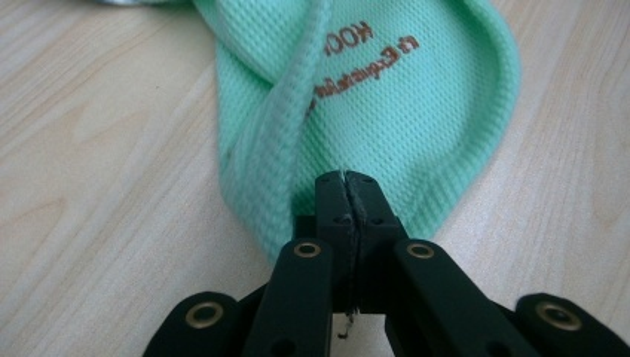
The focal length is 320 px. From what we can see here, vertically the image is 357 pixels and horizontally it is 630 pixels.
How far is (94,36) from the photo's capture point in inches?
5.28

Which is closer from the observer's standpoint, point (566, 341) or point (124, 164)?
point (566, 341)

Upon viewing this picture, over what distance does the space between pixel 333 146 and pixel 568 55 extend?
0.406 feet

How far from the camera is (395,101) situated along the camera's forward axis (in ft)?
0.370

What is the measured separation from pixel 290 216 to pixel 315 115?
36 mm

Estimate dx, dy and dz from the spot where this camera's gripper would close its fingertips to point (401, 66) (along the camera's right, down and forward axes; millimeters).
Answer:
(23, -50, 8)

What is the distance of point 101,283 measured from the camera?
103 millimetres

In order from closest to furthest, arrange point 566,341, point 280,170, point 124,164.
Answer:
point 566,341 → point 280,170 → point 124,164

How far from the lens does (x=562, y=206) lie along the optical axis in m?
0.120

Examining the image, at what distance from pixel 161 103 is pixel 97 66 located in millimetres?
33

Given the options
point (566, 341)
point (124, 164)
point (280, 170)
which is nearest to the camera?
point (566, 341)

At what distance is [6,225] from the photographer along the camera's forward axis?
10.8cm

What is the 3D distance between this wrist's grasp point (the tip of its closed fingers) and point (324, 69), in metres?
0.047

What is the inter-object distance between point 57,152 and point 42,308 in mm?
54

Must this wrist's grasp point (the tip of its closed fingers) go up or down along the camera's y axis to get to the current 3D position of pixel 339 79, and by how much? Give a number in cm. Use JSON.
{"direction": "up", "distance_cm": 4.3}

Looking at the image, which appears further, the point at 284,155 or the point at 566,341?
the point at 284,155

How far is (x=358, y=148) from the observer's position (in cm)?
10.3

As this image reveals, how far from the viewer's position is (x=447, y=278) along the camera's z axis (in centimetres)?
6.1

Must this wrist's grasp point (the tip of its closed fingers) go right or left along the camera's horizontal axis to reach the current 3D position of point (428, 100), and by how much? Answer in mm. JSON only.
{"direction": "right", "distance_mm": 31}

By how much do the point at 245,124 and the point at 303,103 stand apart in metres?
0.021

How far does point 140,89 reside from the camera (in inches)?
4.99

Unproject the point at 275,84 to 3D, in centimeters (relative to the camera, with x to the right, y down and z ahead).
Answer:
(-1.4, -3.2, 11.0)

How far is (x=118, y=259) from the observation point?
0.106m

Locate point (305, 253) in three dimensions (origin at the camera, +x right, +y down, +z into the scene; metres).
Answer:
(-0.002, 0.016, 0.070)

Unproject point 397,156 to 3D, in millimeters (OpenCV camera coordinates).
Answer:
(26, -7, 104)

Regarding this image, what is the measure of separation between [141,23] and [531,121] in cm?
16.9

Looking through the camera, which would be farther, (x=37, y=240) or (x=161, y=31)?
(x=161, y=31)
